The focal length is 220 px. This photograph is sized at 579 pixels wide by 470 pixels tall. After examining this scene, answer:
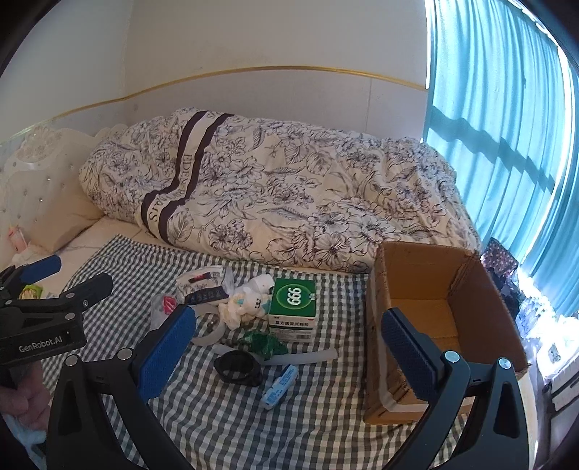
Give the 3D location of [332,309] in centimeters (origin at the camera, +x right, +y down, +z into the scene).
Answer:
(8.8, 13.6, 43.9)

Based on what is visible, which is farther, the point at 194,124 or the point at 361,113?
the point at 361,113

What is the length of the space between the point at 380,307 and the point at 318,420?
0.20 m

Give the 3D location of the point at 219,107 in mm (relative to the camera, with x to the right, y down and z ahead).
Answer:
(-408, -796, 1097)

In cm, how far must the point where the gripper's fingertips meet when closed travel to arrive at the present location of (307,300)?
24.7

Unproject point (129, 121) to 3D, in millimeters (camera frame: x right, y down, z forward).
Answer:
(-1234, -938, 1203)

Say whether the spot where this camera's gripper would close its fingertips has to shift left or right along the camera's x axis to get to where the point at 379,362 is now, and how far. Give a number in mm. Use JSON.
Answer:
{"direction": "right", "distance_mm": 120}

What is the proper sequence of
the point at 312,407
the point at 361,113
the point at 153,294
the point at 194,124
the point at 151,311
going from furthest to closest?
the point at 361,113 → the point at 194,124 → the point at 153,294 → the point at 151,311 → the point at 312,407

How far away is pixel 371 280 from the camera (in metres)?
0.38

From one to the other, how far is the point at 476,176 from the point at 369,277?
53.44 inches

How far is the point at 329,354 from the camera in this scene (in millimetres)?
349

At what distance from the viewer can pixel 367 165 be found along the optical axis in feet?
2.10

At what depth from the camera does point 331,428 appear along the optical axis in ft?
0.80

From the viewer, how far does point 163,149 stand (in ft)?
2.48

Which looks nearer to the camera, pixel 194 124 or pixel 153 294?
pixel 153 294

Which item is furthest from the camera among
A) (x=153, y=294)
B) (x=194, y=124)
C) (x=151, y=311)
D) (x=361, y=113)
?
(x=361, y=113)

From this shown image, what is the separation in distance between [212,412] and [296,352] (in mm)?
181

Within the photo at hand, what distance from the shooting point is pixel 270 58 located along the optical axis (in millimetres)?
906

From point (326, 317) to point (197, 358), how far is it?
257mm

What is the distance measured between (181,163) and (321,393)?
0.85m

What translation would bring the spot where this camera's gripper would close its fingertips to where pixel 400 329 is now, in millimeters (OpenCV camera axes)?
(48, 2, -44)

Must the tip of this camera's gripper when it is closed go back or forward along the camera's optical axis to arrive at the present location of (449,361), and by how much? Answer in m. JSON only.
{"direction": "back", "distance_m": 0.071}

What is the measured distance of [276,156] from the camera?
739mm

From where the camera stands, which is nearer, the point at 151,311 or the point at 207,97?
the point at 151,311

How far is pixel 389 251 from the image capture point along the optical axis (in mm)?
371

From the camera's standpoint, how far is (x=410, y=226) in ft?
1.67

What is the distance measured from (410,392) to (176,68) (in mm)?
1740
